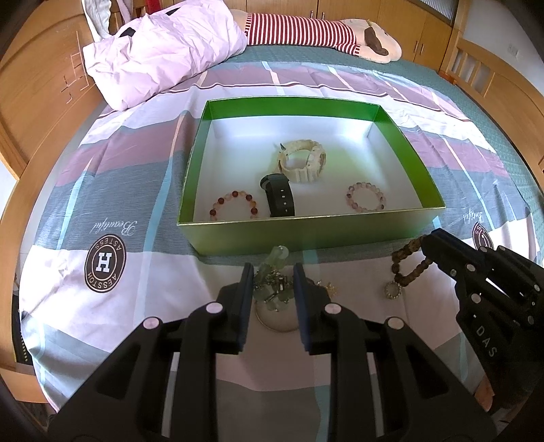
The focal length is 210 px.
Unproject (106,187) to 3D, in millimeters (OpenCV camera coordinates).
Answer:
(-278, -49, 267)

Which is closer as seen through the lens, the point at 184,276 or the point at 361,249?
the point at 184,276

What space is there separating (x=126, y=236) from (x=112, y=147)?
0.745 ft

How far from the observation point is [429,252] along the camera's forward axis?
0.405ft

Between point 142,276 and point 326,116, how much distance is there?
343mm

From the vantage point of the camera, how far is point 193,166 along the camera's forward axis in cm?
20.5

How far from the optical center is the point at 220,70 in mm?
500

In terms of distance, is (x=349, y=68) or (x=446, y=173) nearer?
(x=446, y=173)

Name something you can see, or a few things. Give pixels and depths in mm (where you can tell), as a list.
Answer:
- box [306,234]: 190 mm
- brown beads [408,261]

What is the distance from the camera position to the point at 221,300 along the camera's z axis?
3.31 inches

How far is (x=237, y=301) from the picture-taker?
8.2cm

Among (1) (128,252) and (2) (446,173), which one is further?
(2) (446,173)

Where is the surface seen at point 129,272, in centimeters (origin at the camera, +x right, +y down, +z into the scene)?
(-17.0, 6.6, 20.2)

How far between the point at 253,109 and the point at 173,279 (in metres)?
0.252

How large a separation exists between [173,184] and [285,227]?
0.185 m

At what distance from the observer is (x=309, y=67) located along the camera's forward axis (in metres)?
0.523

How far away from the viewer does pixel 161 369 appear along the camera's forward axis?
0.049 metres

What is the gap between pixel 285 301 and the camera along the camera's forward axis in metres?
0.123
